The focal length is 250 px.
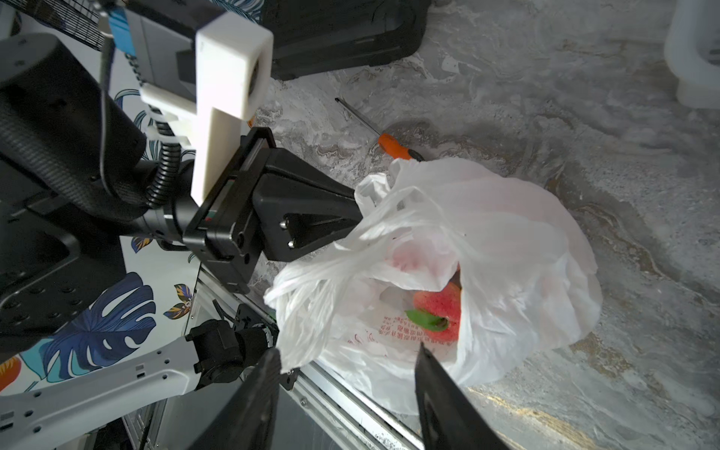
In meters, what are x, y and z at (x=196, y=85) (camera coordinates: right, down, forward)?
(-0.066, -0.055, 0.110)

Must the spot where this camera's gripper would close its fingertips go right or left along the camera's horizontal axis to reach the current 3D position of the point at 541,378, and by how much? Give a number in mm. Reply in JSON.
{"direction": "right", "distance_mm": 213}

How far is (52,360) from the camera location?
493mm

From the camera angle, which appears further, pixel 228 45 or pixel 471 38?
pixel 471 38

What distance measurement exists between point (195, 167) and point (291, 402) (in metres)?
0.464

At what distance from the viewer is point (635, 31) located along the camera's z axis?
0.904 ft

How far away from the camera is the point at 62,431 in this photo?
0.271 metres

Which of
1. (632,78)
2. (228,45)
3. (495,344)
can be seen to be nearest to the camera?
(228,45)

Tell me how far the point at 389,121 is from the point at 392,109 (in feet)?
0.065

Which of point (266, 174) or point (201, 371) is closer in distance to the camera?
point (266, 174)

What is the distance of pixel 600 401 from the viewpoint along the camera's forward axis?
0.253 metres

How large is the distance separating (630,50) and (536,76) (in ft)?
0.273

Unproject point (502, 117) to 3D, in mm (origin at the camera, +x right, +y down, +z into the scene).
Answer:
(204, -127, 334)

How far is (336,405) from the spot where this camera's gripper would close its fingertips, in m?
0.392

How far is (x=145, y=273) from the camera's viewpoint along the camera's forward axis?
57.9 cm

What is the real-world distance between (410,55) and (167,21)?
0.400 m

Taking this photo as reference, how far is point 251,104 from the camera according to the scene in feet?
0.374

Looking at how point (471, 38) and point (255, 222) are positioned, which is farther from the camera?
point (471, 38)

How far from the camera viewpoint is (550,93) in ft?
1.015

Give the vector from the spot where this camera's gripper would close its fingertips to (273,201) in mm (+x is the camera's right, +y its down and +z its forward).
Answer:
(-45, -61, 51)

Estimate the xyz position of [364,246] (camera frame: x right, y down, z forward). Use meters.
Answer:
(0.008, 0.013, 0.135)

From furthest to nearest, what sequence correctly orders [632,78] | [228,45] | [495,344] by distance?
[632,78] → [495,344] → [228,45]

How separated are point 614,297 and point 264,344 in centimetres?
50.5

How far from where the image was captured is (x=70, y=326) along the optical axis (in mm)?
500

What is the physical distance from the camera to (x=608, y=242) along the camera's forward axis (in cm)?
26.5

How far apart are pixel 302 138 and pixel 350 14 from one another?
0.724 feet

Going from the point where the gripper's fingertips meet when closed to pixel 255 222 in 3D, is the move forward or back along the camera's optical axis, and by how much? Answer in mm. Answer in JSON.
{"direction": "forward", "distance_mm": 59}
